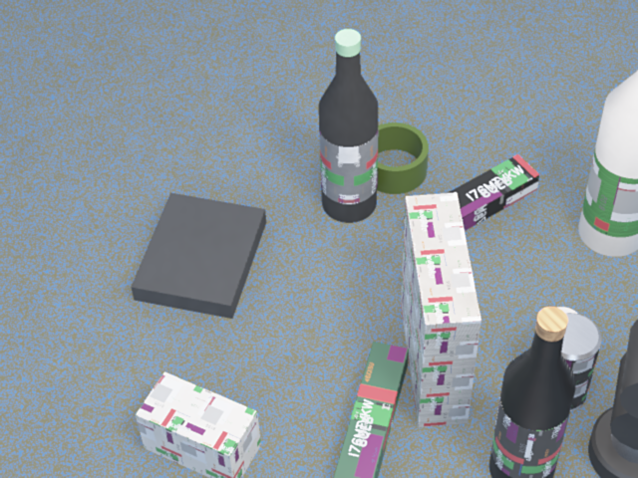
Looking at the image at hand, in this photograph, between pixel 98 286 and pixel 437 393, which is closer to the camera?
pixel 437 393

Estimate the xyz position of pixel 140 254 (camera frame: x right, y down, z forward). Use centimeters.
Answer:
(-24.0, 2.1, 168.4)

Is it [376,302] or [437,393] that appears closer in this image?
[437,393]

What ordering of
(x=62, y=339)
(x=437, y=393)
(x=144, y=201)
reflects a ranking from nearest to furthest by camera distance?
(x=437, y=393) < (x=62, y=339) < (x=144, y=201)

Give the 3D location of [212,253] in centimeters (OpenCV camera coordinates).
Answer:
(-13.9, 1.9, 164.4)

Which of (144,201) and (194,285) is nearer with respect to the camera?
(194,285)

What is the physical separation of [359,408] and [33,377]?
0.41 metres

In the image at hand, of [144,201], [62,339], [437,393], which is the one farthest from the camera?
[144,201]

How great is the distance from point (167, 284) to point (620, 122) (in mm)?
598

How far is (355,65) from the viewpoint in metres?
1.52

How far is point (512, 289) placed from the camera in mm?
1633

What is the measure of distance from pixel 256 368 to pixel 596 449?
1.385ft

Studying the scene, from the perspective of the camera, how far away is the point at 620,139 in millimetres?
1503

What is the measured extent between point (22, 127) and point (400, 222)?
1.892 feet

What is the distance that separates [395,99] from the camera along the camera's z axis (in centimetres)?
185.7

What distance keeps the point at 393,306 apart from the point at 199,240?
269mm

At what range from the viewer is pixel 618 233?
1.62 meters

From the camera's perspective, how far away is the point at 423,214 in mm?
1434

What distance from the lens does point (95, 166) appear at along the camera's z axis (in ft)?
5.86

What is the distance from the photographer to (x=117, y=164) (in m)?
1.79

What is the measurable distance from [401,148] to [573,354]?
0.48m

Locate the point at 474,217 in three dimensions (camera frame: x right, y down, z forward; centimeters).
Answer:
(20.8, -2.9, 168.5)

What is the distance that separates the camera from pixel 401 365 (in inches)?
59.71
